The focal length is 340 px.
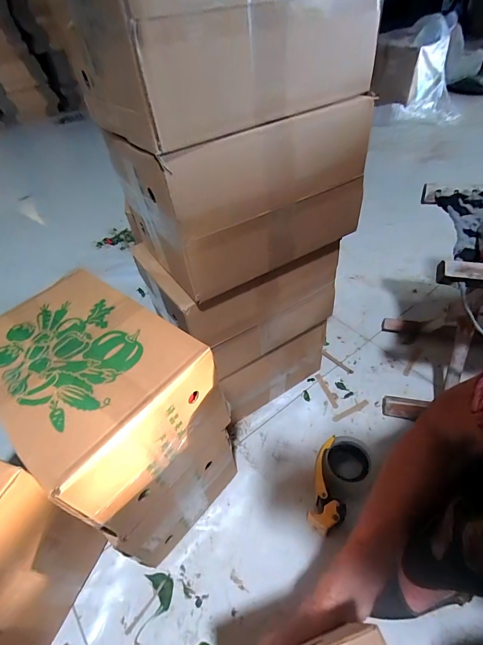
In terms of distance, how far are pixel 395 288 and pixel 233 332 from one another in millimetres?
714

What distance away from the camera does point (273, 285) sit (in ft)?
1.772

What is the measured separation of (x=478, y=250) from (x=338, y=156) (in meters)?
0.256

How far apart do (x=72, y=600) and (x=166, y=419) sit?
1.334 ft

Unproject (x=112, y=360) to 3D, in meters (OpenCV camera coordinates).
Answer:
(-0.155, 0.047, 0.411)

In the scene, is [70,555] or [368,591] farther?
[70,555]

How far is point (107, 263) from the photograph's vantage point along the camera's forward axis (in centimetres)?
128.8

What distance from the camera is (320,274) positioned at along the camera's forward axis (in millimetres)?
594

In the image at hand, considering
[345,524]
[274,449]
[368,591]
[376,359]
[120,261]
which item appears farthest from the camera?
[120,261]

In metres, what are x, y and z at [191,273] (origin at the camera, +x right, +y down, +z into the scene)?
(-0.061, -0.059, 0.428)

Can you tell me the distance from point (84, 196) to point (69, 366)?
1.434 metres

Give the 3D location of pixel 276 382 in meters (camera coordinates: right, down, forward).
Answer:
(0.080, 0.138, 0.758)

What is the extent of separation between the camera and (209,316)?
495mm

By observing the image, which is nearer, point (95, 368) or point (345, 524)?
point (95, 368)

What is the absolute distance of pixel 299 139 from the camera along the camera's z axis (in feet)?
1.379

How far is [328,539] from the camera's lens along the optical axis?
547mm

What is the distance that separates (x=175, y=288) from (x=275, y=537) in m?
0.458

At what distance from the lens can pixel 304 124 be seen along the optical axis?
41.2 cm

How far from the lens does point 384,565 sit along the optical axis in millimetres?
344

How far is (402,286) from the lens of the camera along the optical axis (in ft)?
3.471

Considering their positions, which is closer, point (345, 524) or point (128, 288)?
point (345, 524)

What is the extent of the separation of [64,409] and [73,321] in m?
0.147

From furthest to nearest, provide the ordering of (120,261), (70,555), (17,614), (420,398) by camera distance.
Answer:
(120,261)
(420,398)
(70,555)
(17,614)
